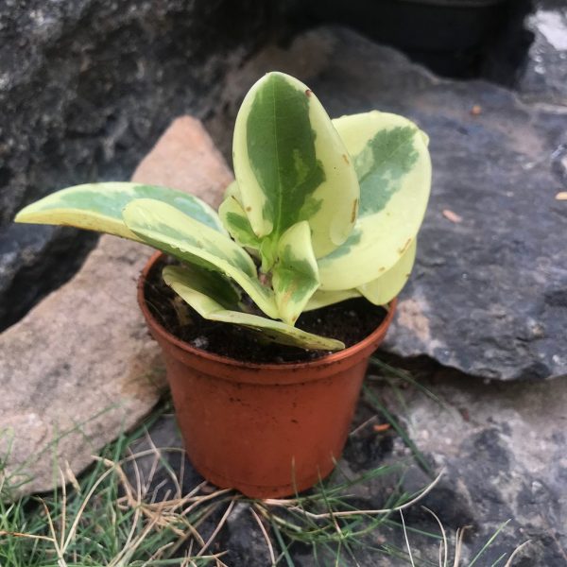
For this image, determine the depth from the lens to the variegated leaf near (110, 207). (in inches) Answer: 13.9 in.
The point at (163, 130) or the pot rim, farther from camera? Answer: The point at (163, 130).
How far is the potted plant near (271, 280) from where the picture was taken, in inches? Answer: 13.9 in.
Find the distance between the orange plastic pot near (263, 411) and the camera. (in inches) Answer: 14.7 in.
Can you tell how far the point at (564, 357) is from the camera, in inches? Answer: 16.6 in.
